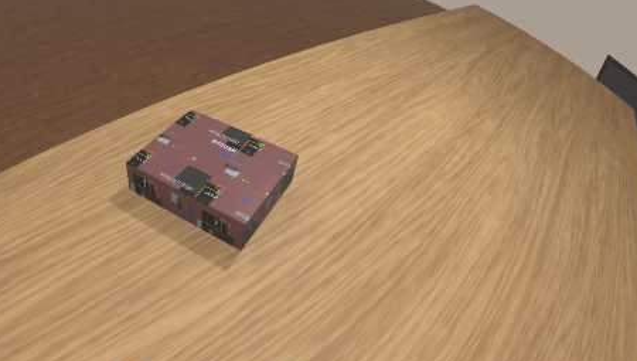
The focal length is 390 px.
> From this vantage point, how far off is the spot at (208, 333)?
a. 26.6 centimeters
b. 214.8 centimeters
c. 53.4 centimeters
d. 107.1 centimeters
a.
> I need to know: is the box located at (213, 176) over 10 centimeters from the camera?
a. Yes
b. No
a.
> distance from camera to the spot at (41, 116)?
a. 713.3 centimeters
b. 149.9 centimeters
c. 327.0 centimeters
b.
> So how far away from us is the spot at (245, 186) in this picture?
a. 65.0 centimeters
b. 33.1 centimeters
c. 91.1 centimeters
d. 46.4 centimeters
b.
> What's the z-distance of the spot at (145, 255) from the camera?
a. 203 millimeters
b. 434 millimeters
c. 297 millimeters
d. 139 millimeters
c.
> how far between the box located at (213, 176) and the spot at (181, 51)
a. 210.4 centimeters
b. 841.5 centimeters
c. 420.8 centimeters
a.
